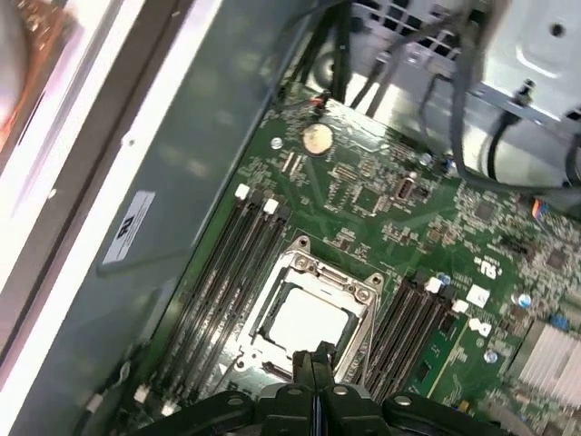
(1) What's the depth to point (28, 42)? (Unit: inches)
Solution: 10.3 in or so.
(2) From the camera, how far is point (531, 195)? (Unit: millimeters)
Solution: The depth is 235 mm.
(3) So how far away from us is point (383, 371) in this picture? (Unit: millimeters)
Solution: Maybe 243 mm.
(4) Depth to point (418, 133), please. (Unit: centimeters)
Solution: Its depth is about 25.7 cm.
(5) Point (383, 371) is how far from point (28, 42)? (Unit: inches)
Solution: Close to 13.6 in.
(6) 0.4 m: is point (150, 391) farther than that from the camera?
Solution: Nope
